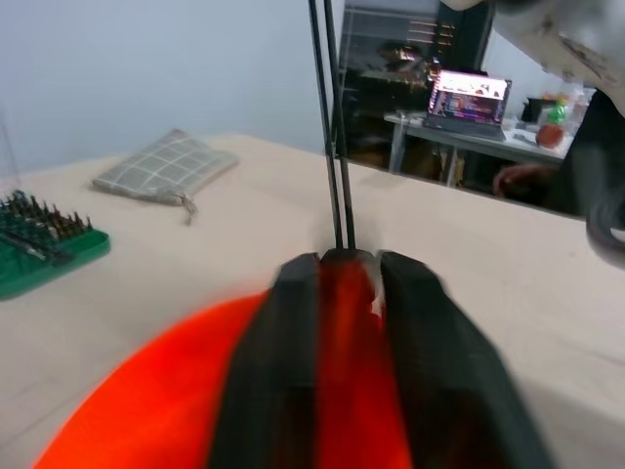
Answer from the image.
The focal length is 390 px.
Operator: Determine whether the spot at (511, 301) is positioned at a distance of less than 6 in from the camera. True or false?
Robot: False.
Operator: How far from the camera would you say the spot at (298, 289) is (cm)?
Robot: It's 7.3 cm away.
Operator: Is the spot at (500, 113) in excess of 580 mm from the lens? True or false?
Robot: True.
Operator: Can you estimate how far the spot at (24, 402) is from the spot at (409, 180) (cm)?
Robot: About 60.2 cm, straight-line.
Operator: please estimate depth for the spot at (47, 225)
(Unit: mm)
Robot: 356 mm.
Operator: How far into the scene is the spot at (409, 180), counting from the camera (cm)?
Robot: The depth is 67.8 cm.
